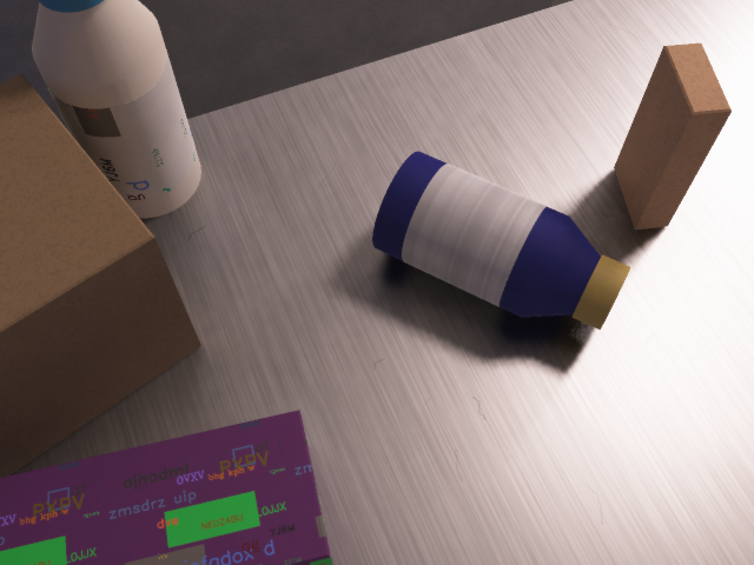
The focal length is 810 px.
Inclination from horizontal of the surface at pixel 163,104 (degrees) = 90
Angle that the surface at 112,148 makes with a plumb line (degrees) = 0
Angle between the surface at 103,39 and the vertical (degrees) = 26
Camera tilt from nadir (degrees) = 30
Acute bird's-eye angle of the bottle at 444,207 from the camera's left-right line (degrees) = 29
